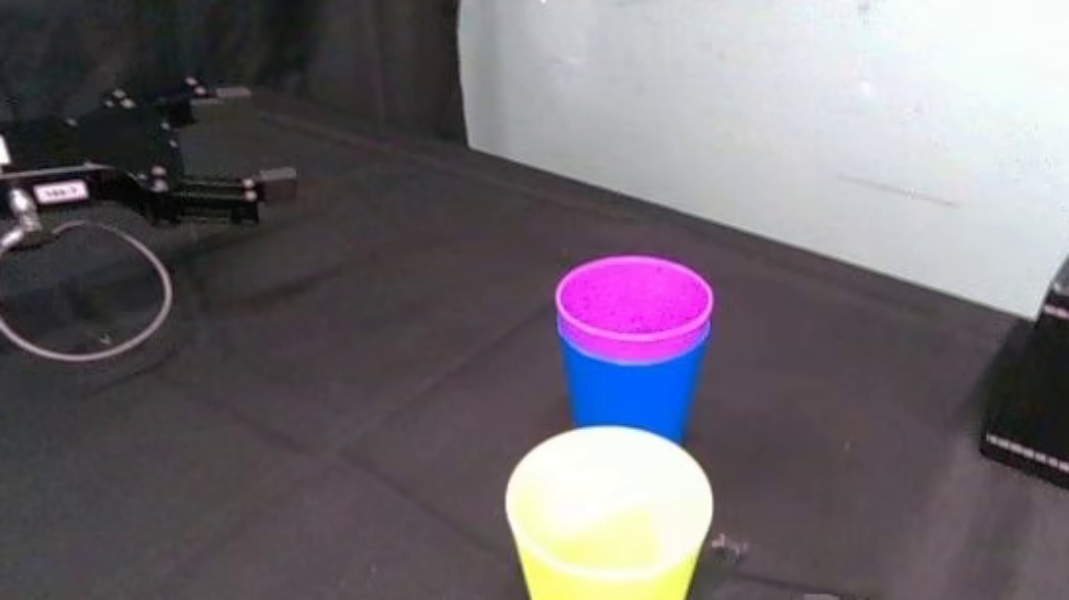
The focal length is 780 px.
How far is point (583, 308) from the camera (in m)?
0.338
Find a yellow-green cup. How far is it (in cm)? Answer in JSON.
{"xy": [610, 555], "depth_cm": 28.8}
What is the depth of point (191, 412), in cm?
39.8
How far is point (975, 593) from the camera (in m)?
0.312
